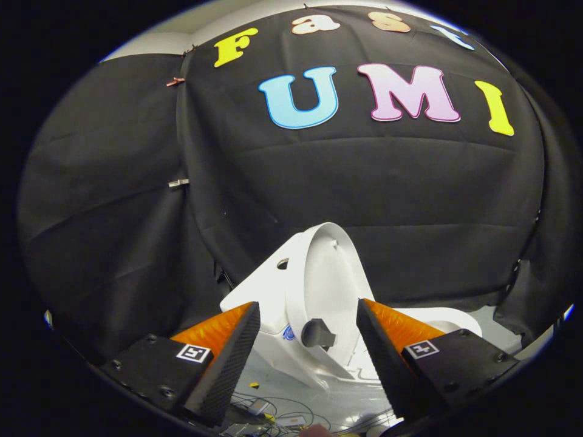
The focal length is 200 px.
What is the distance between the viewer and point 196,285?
0.902 meters

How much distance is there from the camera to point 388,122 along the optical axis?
1.843ft

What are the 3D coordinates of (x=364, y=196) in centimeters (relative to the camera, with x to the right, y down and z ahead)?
(28.1, -9.7, 71.6)

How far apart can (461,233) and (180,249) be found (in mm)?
1299

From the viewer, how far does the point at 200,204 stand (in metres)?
0.862

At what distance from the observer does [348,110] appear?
23.18 inches

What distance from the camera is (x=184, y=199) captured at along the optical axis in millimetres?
827

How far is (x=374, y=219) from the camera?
734mm

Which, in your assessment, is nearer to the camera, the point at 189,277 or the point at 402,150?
the point at 402,150

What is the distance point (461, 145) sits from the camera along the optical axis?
481 millimetres

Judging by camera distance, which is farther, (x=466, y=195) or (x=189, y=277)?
(x=189, y=277)

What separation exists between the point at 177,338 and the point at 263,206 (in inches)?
32.20

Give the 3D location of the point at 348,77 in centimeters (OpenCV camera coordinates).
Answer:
(19.4, -61.2, 51.7)

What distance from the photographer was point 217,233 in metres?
0.951

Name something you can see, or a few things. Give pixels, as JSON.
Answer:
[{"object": "black cloth wall", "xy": [115, 232]}, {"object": "dark round knob", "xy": [316, 332]}, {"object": "bowl", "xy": [448, 321]}, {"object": "toilet lid", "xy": [327, 274]}]

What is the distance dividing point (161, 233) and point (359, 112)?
38.68 inches

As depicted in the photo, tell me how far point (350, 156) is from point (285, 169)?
26.3 centimetres
